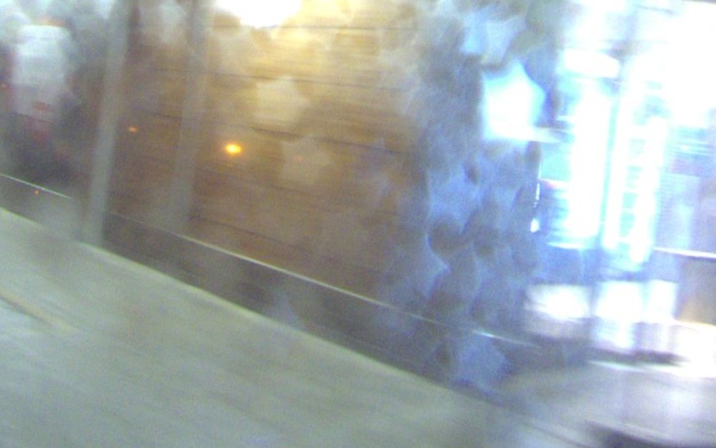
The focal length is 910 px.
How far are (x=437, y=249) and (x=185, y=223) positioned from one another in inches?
103

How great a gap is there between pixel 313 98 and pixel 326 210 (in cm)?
75

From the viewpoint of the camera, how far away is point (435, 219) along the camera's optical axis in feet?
17.7

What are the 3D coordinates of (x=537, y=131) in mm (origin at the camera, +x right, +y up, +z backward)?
(1023, 518, -5304)

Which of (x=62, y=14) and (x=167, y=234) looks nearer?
(x=167, y=234)

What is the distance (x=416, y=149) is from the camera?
219 inches

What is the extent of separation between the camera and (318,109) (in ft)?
20.2

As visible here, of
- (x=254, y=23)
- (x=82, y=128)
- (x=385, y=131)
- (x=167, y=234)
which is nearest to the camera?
(x=385, y=131)

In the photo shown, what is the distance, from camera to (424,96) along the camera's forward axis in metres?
5.44

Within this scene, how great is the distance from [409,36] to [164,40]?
9.23ft

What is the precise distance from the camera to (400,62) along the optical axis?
5.66 meters

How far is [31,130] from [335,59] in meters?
4.58

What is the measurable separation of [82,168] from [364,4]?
145 inches

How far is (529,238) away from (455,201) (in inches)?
19.1

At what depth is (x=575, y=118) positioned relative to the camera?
5.28 m

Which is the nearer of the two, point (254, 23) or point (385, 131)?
point (385, 131)

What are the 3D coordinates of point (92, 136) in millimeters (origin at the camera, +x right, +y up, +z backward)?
(-2455, 764, -8171)

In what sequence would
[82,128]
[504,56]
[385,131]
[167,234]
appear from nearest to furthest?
1. [504,56]
2. [385,131]
3. [167,234]
4. [82,128]

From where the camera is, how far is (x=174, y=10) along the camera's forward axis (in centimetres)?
750

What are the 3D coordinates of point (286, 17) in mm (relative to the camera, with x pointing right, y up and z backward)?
(-521, 1436, -6460)

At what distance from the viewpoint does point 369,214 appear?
5817 mm

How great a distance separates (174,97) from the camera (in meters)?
7.43

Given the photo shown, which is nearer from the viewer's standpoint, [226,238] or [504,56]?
[504,56]
